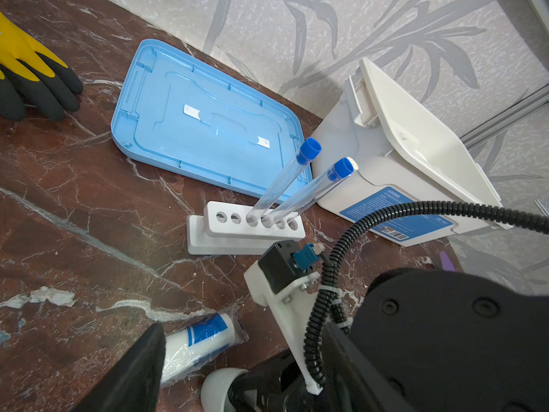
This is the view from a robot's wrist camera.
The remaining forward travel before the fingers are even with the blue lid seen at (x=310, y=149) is 13.2 cm.
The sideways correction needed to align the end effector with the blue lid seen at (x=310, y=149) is 5.9 cm to the right.
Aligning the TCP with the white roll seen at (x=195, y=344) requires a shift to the left.
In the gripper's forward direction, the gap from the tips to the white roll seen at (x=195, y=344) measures 7.2 cm.
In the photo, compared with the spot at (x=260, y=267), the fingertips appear lower.
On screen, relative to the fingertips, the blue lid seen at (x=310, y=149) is higher.
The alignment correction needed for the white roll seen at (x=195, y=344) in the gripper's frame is 4.1 cm to the left and 10.9 cm down.
